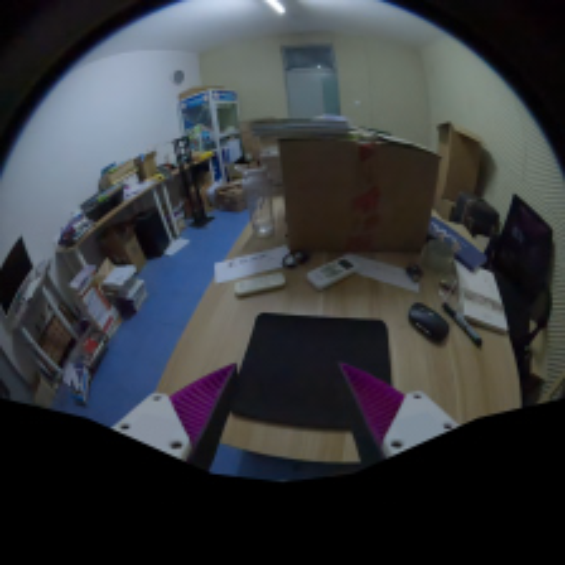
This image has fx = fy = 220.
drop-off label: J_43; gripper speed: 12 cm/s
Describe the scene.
A gripper with two purple-lined fingers reaches over a wooden desk in a cluttered office. A dark mat, a large cardboard box, papers and a computer mouse are on the desk. More work surfaces and shelves stand along the wall to the left.
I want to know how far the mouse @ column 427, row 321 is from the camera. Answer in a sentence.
From the look of it, the mouse @ column 427, row 321 is 0.36 metres from the camera.
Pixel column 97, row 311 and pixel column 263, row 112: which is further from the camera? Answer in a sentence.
Ranking pixel column 97, row 311 and pixel column 263, row 112 by depth, the farther comes out as pixel column 263, row 112.
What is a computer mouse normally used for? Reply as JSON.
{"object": "computer mouse", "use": "moving a pointer and clicking on a computer screen"}
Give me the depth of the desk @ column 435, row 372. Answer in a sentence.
The camera sees the desk @ column 435, row 372 at a depth of 0.30 metres.
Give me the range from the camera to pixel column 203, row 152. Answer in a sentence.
Looking through the camera, pixel column 203, row 152 is about 2.62 metres away.
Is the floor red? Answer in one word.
No
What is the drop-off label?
The drop-off label is J_43.
